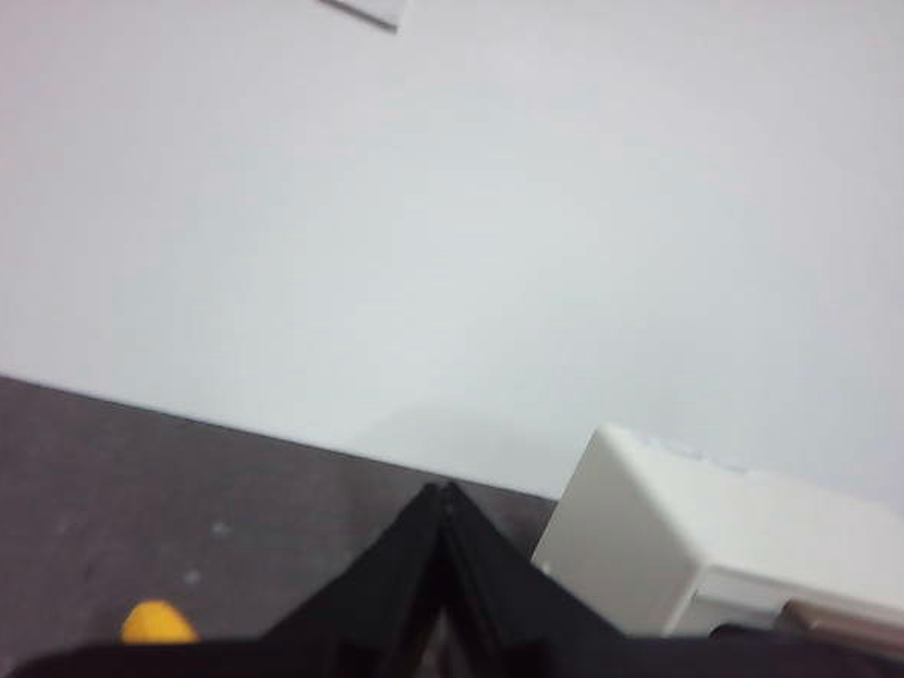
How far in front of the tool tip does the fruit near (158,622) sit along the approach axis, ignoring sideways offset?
27.0 cm
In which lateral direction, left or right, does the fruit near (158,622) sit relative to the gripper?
Left
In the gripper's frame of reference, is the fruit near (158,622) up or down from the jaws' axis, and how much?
Down: 25.3 cm
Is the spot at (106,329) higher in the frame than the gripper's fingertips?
Yes
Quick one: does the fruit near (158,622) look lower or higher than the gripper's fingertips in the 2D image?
Lower
